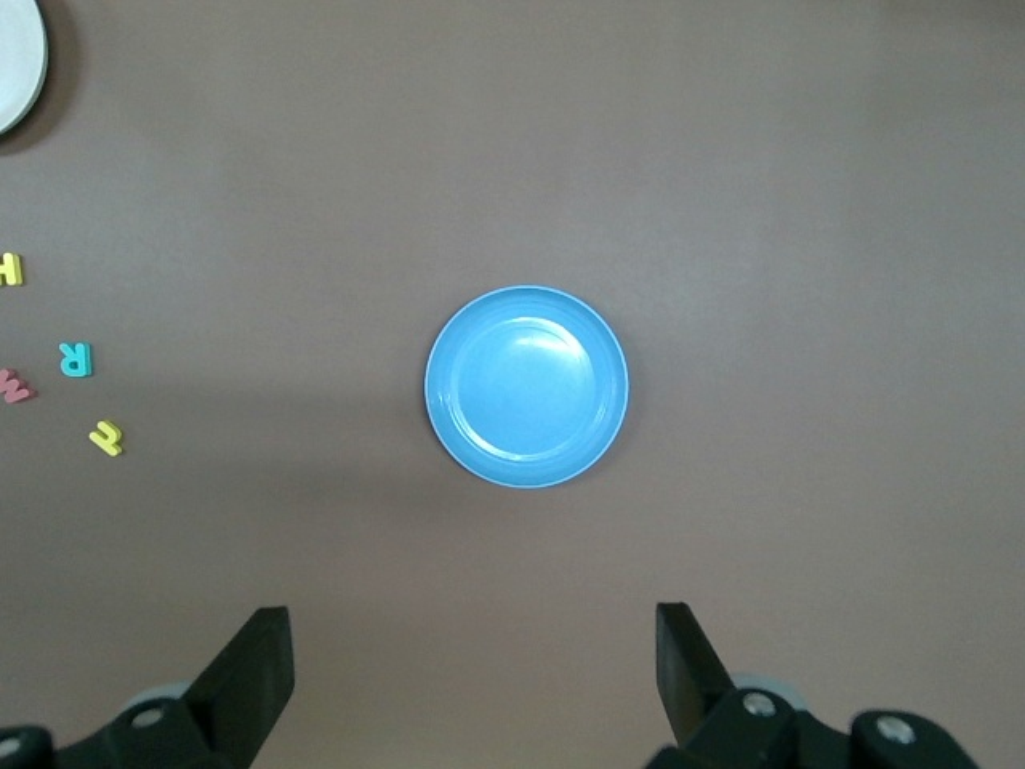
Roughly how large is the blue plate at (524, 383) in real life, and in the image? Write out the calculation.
Physical span ~ 19.7 cm
Opposite edges: (526, 285), (526, 487)
Span in the image = 487 - 285 = 202 px
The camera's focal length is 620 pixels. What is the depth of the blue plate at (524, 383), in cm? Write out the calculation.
Depth = focal length * physical span / span in the image = 620 * 19.7 / 202 = 60.5 cm
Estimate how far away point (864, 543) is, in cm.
63.2
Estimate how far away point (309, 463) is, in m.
0.635
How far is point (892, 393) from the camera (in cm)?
61.7
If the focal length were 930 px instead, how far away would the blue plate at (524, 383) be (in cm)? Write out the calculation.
Depth = focal length * physical span / span in the image = 930 * 19.7 / 202 = 90.7 cm
